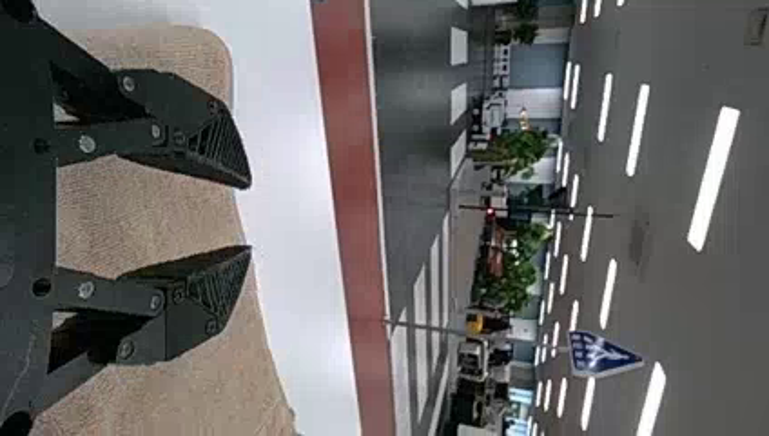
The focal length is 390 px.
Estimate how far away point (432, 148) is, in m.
5.230
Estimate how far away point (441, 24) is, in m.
5.305
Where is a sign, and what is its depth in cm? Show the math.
Location: (601, 358)
Edges: (572, 354), (633, 354)
Apparent size = 633 − 572 = 61 px
Actual size ≈ 46.6 cm
Distance from the camera = focal length × actual size / apparent size = 390 × 46.6 / 61 = 297.9 cm
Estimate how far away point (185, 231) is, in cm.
27.0
